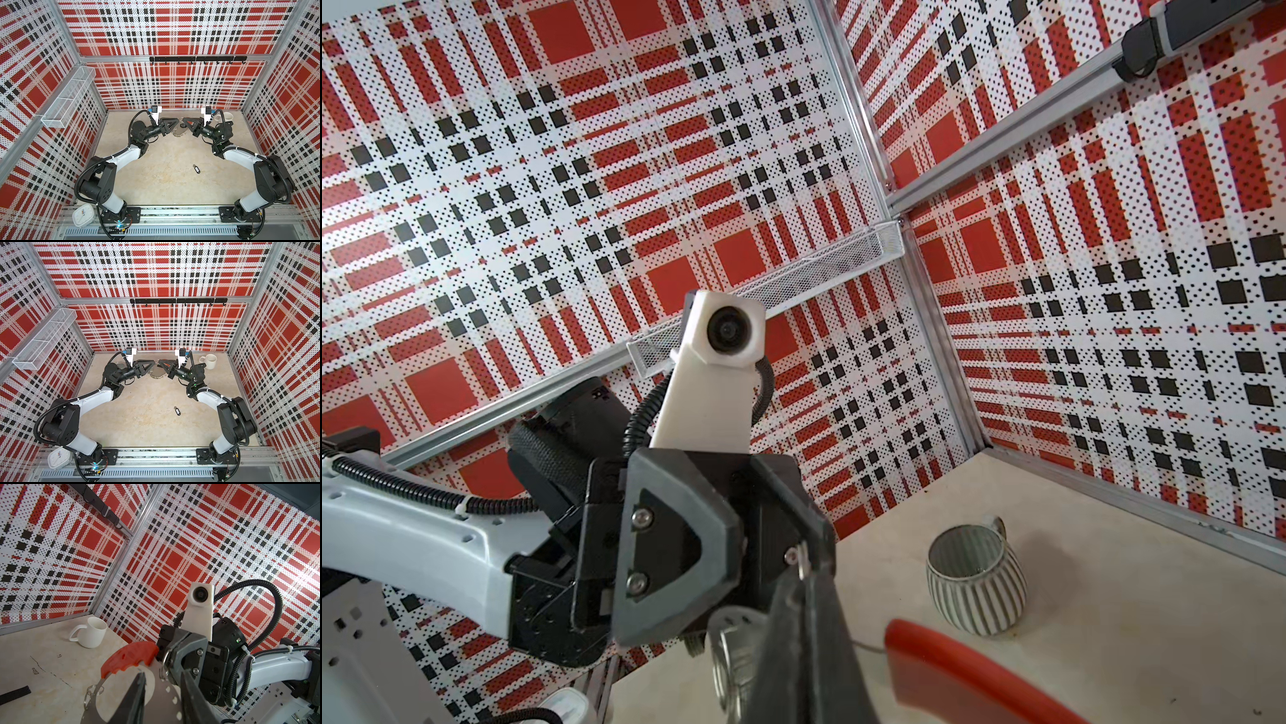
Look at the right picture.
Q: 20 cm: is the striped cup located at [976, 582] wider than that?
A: No.
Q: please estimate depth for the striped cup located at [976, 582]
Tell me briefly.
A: The striped cup located at [976, 582] lies at roughly 42.9 cm from the camera.
